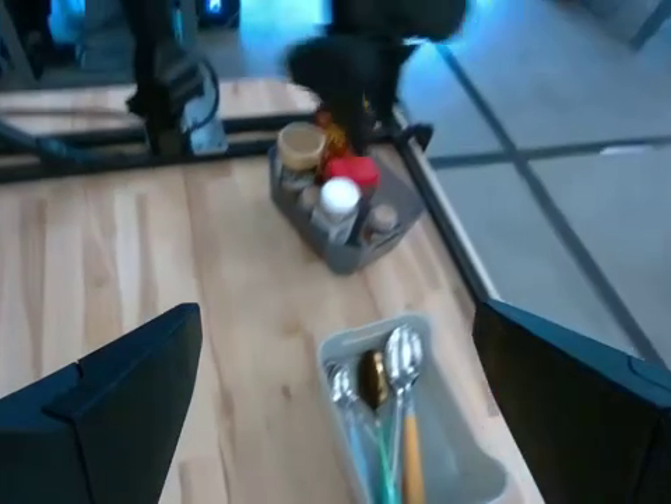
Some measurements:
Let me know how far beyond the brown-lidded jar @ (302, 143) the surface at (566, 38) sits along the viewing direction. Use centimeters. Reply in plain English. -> By about 224.4 cm.
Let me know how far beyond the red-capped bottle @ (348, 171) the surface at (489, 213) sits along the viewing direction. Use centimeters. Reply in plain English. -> By about 130.8 cm.
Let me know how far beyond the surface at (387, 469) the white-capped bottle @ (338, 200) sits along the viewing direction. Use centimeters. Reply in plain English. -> By about 7.6 cm.
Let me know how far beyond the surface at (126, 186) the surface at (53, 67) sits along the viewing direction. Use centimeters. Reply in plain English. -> By about 103.8 cm.
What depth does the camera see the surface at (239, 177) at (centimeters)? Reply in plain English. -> Estimated at 68.4 cm.
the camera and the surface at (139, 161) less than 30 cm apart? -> No.
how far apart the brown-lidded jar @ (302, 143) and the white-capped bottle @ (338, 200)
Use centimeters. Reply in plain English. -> Roughly 11.0 cm.
